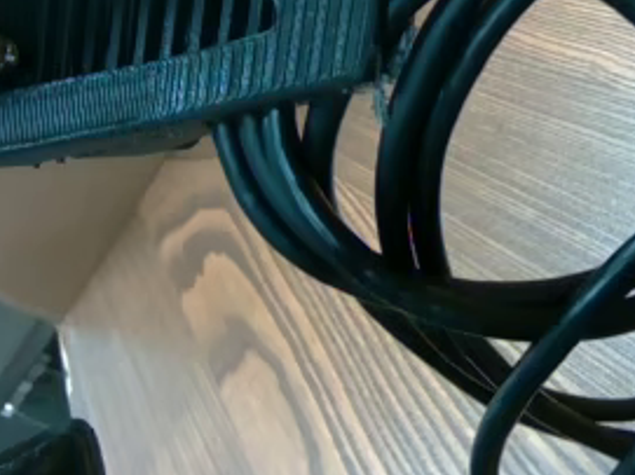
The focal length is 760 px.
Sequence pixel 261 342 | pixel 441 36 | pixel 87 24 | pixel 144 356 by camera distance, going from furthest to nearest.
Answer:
pixel 144 356 → pixel 261 342 → pixel 87 24 → pixel 441 36

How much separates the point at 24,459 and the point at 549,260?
0.265 m

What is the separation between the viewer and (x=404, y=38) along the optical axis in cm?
10.8

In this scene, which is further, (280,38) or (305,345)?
(305,345)

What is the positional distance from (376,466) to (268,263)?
19.6cm

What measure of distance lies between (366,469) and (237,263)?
0.232m

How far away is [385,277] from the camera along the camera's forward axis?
11.7 centimetres

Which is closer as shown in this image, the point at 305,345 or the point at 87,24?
the point at 87,24

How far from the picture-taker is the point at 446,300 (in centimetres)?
11.4

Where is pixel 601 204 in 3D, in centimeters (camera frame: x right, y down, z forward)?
(12.0, -1.3, 30.8)

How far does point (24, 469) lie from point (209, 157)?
617 millimetres

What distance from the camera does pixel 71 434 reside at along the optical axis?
97 mm

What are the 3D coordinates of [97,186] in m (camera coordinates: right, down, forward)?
(-0.203, -0.051, 0.776)

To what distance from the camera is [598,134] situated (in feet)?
1.065

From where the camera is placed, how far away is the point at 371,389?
1.254ft

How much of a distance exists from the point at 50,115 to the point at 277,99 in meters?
0.037

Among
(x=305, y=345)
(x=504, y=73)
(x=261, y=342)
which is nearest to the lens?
(x=504, y=73)

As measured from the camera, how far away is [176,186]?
72.4 cm

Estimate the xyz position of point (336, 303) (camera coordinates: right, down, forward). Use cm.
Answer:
(1.3, 3.6, 43.7)

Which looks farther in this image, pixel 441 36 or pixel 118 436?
pixel 118 436

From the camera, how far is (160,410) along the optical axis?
0.559 m

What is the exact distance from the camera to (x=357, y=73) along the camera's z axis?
0.351 feet

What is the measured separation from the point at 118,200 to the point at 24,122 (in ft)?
2.215
